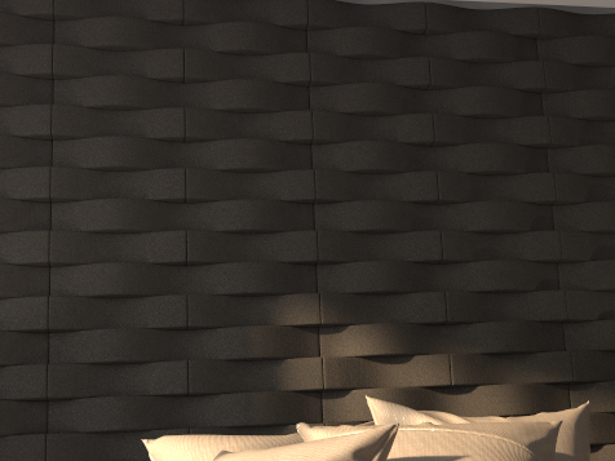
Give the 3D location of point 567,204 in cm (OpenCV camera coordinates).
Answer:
(87, -9, 373)

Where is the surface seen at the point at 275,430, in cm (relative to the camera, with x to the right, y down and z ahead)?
(-9, 60, 341)

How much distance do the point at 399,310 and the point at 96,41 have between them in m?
1.27

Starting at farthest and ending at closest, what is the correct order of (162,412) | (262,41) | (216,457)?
(262,41)
(162,412)
(216,457)

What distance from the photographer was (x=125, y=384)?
3392 mm

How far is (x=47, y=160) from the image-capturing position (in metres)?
3.55

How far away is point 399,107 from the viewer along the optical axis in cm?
372

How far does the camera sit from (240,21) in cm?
375

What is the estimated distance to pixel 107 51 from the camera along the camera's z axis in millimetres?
3656

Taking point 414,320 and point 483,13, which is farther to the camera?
point 483,13

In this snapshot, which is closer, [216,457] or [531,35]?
[216,457]

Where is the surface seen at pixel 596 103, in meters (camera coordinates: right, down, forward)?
(0.98, -0.43, 3.80)

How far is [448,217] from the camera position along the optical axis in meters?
3.66

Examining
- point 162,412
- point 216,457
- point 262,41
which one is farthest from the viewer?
point 262,41

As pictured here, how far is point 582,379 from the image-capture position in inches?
139

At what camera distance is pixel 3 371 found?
3.35 meters

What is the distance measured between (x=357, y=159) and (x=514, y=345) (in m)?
0.78

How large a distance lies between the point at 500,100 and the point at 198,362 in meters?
1.32

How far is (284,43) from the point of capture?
3737mm

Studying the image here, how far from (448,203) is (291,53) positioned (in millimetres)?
705

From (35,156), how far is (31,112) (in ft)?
0.44

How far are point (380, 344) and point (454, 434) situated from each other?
94 centimetres

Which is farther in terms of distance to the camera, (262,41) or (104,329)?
(262,41)
